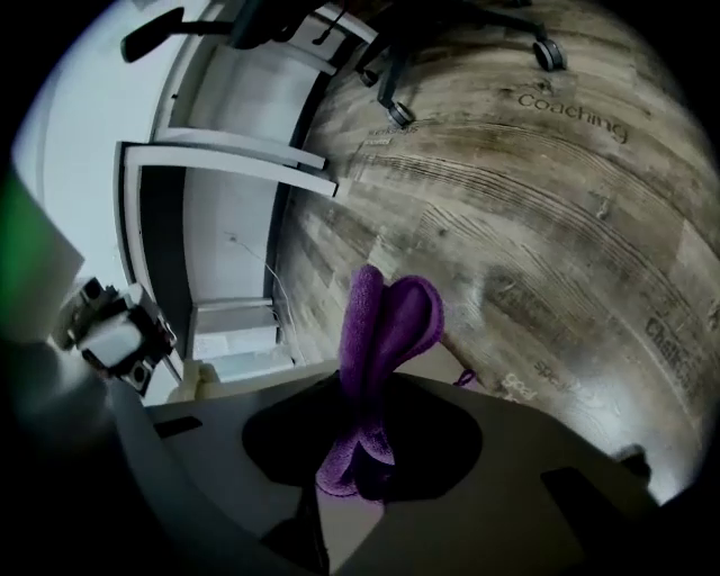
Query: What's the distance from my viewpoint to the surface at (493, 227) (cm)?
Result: About 22.6 centimeters from the camera.
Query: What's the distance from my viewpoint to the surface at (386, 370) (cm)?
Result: About 8.9 centimeters from the camera.
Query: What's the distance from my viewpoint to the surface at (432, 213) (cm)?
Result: About 31.0 centimeters from the camera.
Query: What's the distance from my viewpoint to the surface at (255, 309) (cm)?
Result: About 140.8 centimeters from the camera.
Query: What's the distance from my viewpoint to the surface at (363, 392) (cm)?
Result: About 8.7 centimeters from the camera.
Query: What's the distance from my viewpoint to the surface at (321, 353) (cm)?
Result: About 71.7 centimeters from the camera.
